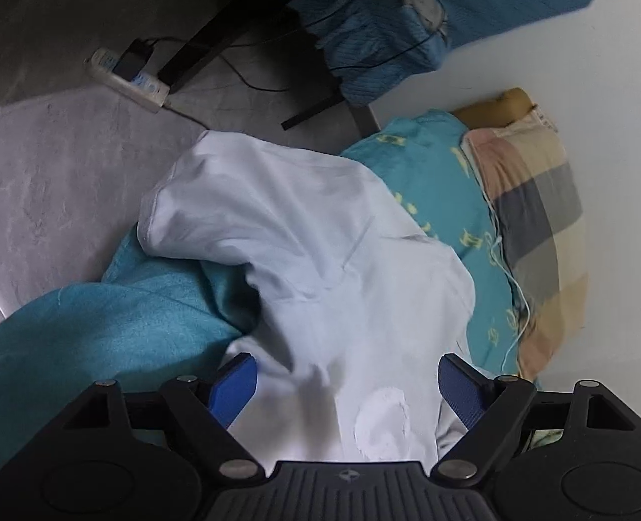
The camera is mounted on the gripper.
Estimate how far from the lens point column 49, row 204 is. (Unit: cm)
About 45.8cm

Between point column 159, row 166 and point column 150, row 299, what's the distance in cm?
About 52.6cm

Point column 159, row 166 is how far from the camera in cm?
About 63.3cm

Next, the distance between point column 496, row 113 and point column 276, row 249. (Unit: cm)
About 90.1cm

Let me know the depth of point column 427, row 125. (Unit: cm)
About 66.0cm

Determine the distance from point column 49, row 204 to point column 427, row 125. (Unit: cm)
About 66.8cm

